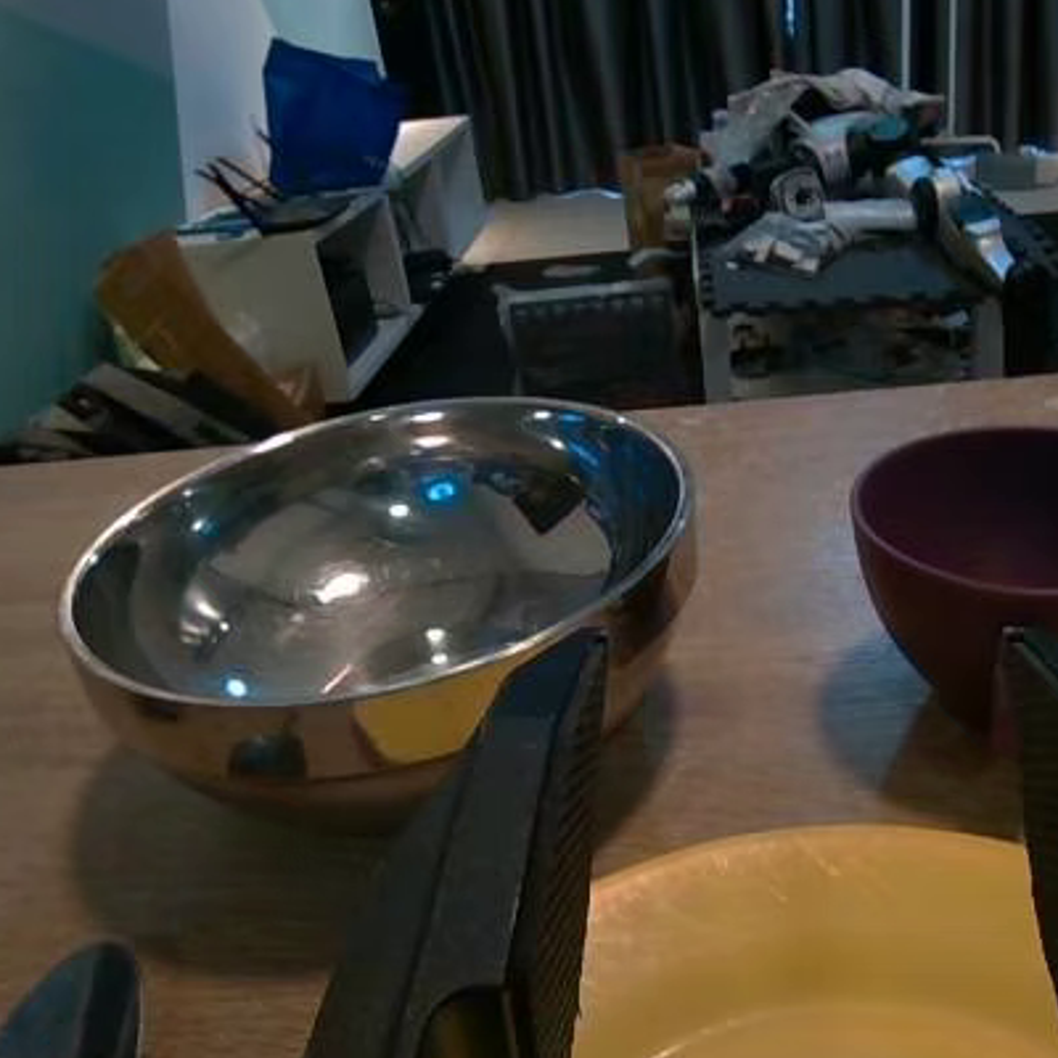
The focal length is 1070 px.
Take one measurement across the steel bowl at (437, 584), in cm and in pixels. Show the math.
Real size ≈ 15.3 cm
Opposite edges: (110, 725), (688, 476)
Size in pixels = √((688 - 110)² + (725 - 476)²) = 629 px
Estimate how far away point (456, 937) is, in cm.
6.7
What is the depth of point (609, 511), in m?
0.321
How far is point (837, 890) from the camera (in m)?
0.229
